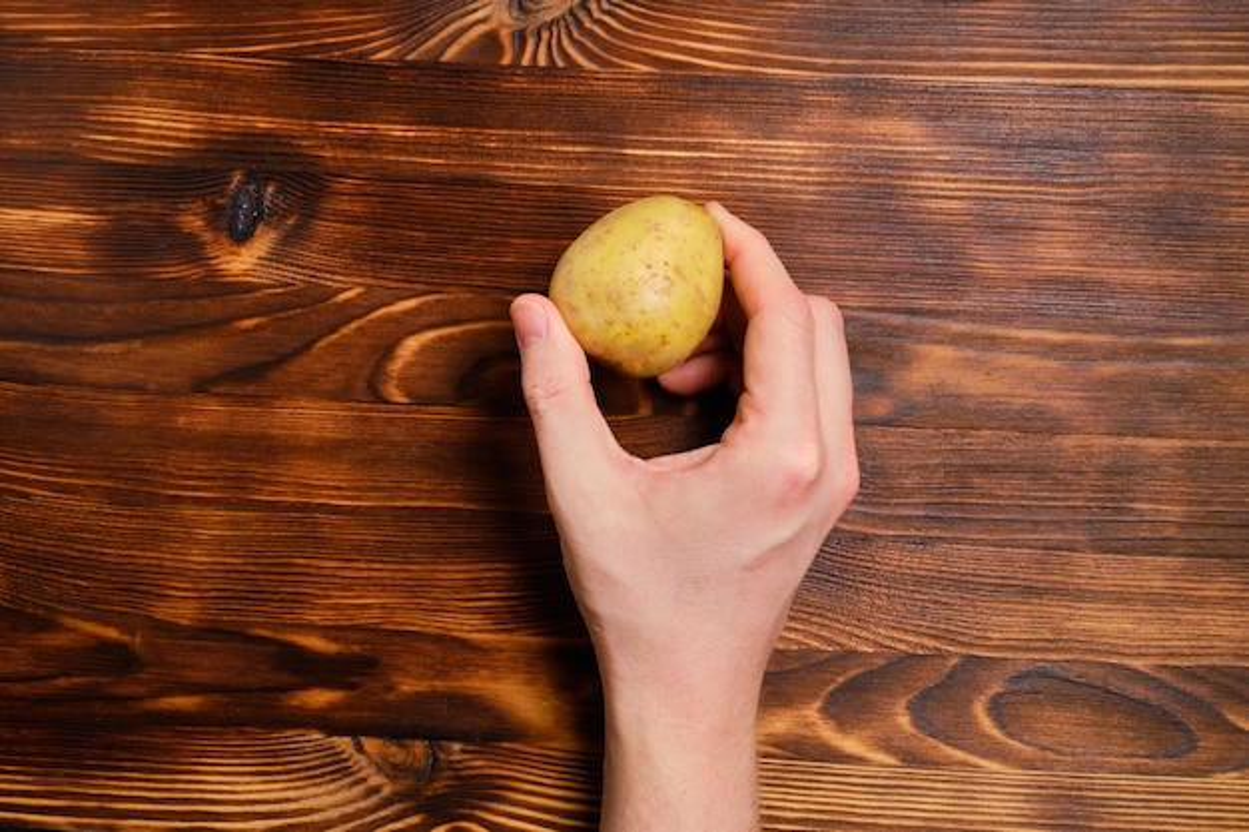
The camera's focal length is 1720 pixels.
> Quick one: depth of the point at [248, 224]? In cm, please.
66.7 cm
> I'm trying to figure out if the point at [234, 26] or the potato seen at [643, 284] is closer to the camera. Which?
the potato seen at [643, 284]
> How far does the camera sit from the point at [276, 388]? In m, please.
0.663 m
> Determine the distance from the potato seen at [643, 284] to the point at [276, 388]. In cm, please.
16.6 cm
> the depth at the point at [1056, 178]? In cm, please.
65.5 cm
